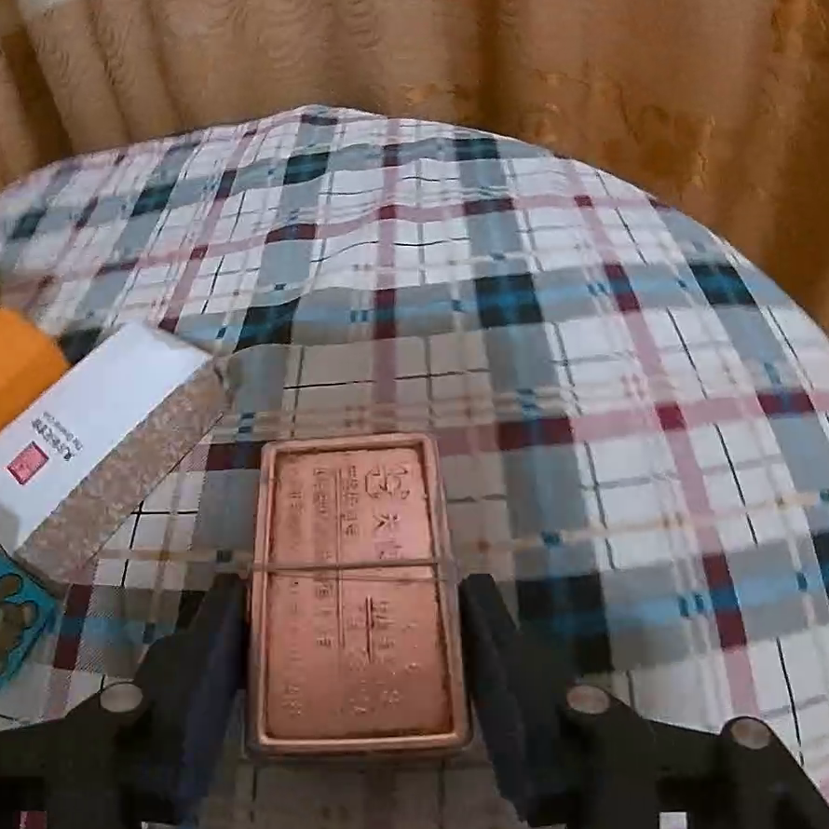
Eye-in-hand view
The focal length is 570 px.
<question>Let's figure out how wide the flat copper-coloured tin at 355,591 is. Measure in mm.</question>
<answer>41 mm</answer>
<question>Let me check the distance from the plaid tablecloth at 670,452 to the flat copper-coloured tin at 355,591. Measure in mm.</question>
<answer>92 mm</answer>
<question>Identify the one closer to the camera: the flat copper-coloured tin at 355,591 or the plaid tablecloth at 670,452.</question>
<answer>the flat copper-coloured tin</answer>
